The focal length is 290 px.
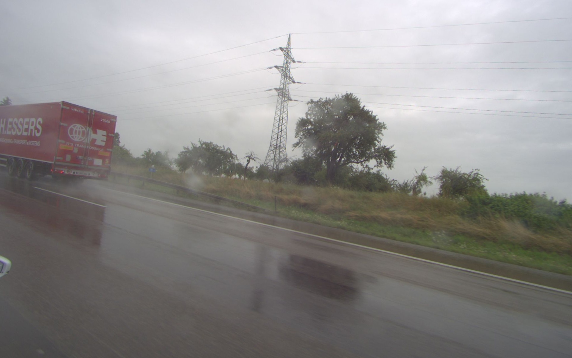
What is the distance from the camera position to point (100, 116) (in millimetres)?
14642

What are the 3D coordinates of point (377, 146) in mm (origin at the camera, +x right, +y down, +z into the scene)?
(11087, -4756, 35987)

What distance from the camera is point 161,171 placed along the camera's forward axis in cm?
2682

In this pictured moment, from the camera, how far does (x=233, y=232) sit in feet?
27.4

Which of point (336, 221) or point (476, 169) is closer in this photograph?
point (336, 221)

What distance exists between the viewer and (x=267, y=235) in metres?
8.69

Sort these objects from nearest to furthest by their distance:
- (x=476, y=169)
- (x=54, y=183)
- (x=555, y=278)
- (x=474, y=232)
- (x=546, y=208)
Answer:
(x=555, y=278)
(x=54, y=183)
(x=474, y=232)
(x=546, y=208)
(x=476, y=169)

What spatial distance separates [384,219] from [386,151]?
2485 cm

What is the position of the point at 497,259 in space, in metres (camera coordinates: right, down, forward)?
(7.62, 2.50, 10.62)

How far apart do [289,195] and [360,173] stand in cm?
4488

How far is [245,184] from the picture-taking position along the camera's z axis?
22.5 m

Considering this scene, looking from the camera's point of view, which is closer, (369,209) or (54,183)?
(54,183)

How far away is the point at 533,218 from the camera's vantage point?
1412cm

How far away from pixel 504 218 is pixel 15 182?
2236 centimetres

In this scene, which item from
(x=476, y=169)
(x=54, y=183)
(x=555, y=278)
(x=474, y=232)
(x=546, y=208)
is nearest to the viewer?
(x=555, y=278)

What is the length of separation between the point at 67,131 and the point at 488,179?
6000 centimetres

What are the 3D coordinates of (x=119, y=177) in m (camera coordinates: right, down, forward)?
(-8.94, -0.49, 15.63)

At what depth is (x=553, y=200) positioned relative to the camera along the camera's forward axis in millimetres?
15025

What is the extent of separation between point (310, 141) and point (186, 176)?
760 inches

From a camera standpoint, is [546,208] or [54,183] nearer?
[54,183]

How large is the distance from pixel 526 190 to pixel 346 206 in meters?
9.65

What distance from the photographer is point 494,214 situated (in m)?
14.9

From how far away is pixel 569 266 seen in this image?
10.1 m
